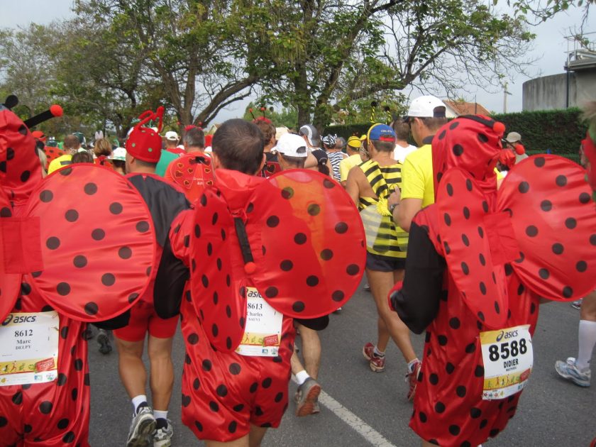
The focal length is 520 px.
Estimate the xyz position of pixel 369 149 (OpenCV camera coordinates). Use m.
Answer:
(0.61, -0.63, 4.47)

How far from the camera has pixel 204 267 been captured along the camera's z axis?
1.86 metres

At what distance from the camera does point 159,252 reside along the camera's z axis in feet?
9.45

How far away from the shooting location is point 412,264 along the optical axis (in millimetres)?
2061

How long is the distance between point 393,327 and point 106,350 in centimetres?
282

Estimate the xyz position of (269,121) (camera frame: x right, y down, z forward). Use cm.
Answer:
(-31, -111, 569)

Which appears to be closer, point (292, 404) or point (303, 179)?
point (303, 179)

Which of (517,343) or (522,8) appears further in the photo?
(522,8)

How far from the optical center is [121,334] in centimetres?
317

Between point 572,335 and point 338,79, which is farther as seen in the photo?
point 338,79

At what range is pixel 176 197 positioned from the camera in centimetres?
321

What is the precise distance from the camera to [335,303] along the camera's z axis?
2082 mm

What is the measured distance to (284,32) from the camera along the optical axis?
520 inches

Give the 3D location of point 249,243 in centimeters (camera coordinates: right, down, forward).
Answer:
(-19, 8, 203)

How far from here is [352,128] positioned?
24.2 m

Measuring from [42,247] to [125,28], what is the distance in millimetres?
16884

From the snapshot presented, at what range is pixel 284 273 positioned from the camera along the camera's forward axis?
80.3 inches

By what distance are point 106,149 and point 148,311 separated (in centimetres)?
368

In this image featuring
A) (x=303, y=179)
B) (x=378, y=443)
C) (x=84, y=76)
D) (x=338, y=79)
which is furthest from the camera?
(x=84, y=76)

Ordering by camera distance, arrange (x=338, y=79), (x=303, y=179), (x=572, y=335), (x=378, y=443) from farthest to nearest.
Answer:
(x=338, y=79) > (x=572, y=335) > (x=378, y=443) > (x=303, y=179)

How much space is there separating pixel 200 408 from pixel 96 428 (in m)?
2.00

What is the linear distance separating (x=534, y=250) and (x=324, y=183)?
90cm

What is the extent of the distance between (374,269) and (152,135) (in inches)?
77.6
